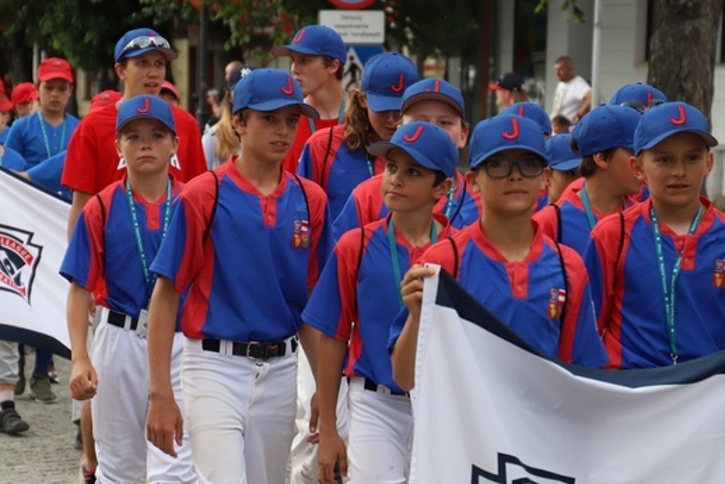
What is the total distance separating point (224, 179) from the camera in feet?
30.2

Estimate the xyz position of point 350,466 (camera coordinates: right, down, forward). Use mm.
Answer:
(-40, 762, 8868)

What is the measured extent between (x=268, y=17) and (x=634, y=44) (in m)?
7.67

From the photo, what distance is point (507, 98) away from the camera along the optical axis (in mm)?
28957

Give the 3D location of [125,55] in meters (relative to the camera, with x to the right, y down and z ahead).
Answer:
(-1.11, -0.88, 12.27)

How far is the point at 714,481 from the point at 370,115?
375 cm

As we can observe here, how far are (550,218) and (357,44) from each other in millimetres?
16017

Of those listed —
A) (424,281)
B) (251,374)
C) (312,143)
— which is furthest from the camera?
(312,143)

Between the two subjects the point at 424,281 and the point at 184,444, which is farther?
the point at 184,444

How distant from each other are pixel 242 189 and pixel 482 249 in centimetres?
138

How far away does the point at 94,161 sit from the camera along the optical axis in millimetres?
12466

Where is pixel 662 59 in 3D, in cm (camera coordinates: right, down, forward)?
(281, -171, 2447)

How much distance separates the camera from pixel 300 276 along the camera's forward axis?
366 inches

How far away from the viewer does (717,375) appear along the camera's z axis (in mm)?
7781

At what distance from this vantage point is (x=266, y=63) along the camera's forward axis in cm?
3364

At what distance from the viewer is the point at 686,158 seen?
29.3 ft

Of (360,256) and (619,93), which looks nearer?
(360,256)

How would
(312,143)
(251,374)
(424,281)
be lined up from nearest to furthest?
(424,281), (251,374), (312,143)

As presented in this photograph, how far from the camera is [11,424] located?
16189mm

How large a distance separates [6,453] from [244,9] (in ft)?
56.8

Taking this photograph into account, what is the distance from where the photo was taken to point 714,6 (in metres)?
24.2

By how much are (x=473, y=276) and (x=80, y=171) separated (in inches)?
187

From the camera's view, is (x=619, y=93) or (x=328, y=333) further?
(x=619, y=93)
